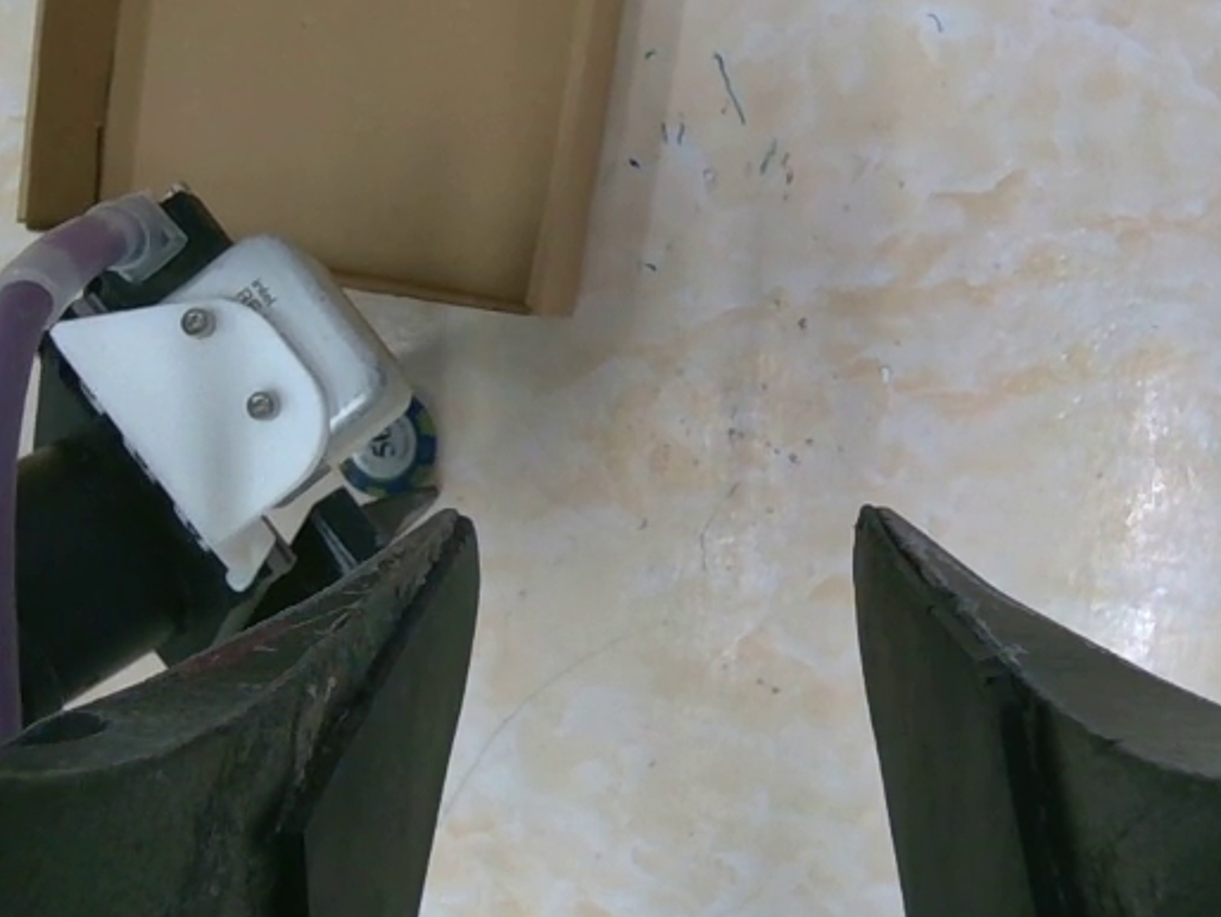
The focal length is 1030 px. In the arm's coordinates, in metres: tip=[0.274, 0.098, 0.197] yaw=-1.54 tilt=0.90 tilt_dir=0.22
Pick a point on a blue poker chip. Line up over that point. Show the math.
Blue poker chip: pixel (393, 464)
Where the gripper would land: (813, 457)
Gap right in the picture ≈ -0.147 m
Gap up in the picture ≈ -0.005 m
Picture right, in the arm's axes = (cos(yaw), sin(yaw)) = (cos(-1.54), sin(-1.54)) = (0.031, -1.000)
Picture up, in the arm's axes = (-sin(yaw), cos(yaw)) = (1.000, 0.031)
Move = gap right · picture right + gap up · picture up = -0.147 · (0.031, -1.000) + (-0.005) · (1.000, 0.031) = (-0.010, 0.147) m
New position = tip + move = (0.274, 0.098) + (-0.010, 0.147) = (0.264, 0.245) m
Length of the move = √((-0.010)² + 0.147²) = 0.147 m
Already lined up (within 0.02 m)? 0.147 ≥ 0.02, so no
